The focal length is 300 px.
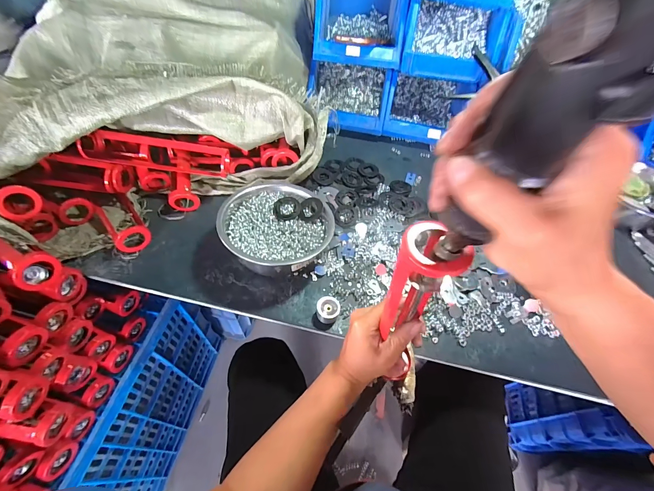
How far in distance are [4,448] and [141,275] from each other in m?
0.293

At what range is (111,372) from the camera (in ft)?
1.830

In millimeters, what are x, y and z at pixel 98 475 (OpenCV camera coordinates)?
(-410, 412, 538)

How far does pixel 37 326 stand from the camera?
0.428 m

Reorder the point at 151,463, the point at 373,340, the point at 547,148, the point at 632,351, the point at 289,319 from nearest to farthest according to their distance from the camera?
the point at 547,148
the point at 632,351
the point at 373,340
the point at 289,319
the point at 151,463

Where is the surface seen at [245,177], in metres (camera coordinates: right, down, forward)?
(-0.172, -0.143, 0.632)

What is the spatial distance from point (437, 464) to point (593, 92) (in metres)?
0.591

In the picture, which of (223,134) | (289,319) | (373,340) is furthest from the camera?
(223,134)

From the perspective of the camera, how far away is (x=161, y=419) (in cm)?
72.8

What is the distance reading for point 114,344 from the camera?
1.876 ft

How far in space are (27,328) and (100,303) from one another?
0.164 metres

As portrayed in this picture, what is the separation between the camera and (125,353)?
0.585 meters

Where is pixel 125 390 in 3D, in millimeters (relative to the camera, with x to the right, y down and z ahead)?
(-384, 275, 570)

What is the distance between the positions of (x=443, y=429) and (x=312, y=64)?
816mm

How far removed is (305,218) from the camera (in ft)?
1.744

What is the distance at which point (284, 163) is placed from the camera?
61.8cm

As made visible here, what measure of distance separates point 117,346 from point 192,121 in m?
0.447

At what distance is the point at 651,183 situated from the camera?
66.8cm

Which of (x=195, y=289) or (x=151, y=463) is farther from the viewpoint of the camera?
(x=151, y=463)

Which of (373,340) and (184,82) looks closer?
(373,340)

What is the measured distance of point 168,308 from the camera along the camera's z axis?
0.662 meters

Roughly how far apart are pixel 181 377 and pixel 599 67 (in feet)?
3.018

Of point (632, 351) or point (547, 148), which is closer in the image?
point (547, 148)
